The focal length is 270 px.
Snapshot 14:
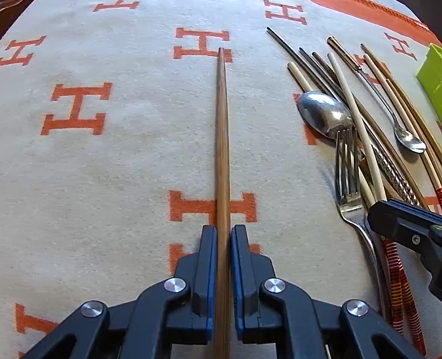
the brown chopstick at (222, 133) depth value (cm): 15.5
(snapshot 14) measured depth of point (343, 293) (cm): 12.4
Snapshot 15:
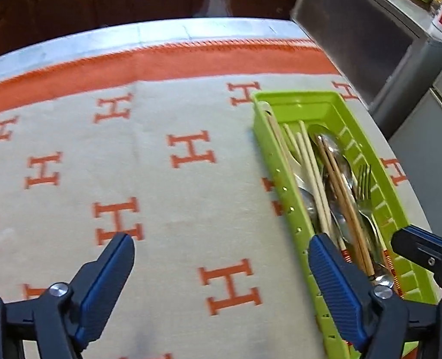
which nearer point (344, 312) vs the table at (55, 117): point (344, 312)
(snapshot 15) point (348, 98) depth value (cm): 36.4
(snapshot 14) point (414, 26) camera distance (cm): 31.9
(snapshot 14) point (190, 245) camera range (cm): 12.6
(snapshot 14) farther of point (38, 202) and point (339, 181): point (339, 181)
